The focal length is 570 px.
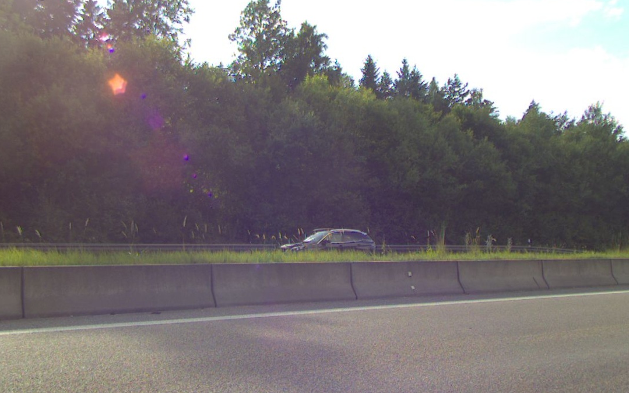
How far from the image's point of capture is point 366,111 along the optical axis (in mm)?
46425

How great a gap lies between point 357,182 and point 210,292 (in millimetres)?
32009

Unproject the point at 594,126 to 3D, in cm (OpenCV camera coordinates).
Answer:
(2867, -679, 6473)

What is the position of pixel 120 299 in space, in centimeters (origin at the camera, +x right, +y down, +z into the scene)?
(-343, 174, 971)

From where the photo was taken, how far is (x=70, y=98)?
29313 millimetres

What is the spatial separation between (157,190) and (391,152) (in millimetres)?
19068

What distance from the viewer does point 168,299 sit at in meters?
10.2

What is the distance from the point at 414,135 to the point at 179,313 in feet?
127

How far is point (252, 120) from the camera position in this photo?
3755 centimetres

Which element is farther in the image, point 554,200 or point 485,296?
point 554,200

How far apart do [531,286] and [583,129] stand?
2144 inches

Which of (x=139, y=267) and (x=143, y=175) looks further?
(x=143, y=175)

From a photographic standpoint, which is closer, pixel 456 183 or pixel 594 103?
pixel 456 183

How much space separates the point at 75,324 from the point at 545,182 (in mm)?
52344

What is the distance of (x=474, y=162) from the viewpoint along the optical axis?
4899 centimetres

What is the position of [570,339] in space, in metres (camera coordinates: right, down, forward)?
(3.54, 1.93, 8.53)

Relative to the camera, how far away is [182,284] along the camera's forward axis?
10.6 meters

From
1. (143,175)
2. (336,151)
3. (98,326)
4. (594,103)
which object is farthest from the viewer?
(594,103)

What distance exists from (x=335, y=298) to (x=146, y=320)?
15.2 ft

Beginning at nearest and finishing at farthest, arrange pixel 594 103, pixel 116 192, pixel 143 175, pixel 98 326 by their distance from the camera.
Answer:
pixel 98 326 < pixel 116 192 < pixel 143 175 < pixel 594 103

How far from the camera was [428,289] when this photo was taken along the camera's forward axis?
47.0 ft

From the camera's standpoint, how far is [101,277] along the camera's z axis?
31.6 feet

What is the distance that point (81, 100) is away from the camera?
32.0 meters
